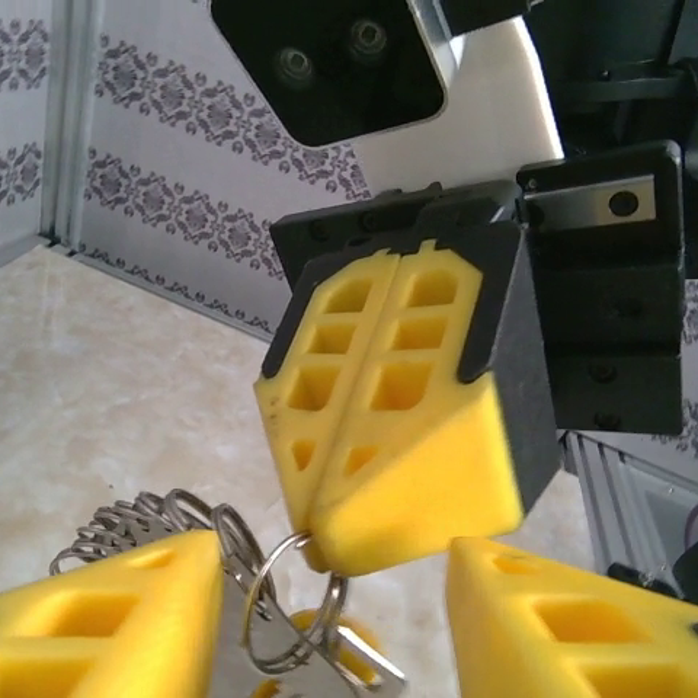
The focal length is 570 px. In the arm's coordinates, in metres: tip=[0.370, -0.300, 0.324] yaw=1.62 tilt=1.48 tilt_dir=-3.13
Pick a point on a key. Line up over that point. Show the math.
Key: pixel (317, 643)
Going straight down, the gripper lands at: (335, 562)
Error right in the picture ≈ 0.003 m
Error up in the picture ≈ -0.002 m
Picture right, in the arm's axes = (cos(yaw), sin(yaw)) = (cos(1.62), sin(1.62)) = (-0.049, 0.999)
Picture up, in the arm's axes = (-sin(yaw), cos(yaw)) = (-0.999, -0.049)
Move = error right · picture right + error up · picture up = 0.003 · (-0.049, 0.999) + (-0.002) · (-0.999, -0.049) = (0.002, 0.003) m
Goal = tip + move = (0.370, -0.300) + (0.002, 0.003) = (0.372, -0.297) m
Distance to move = √(0.002² + 0.003²) = 0.004 m
Already lined up (within 0.02 m)? 0.004 < 0.02, so yes
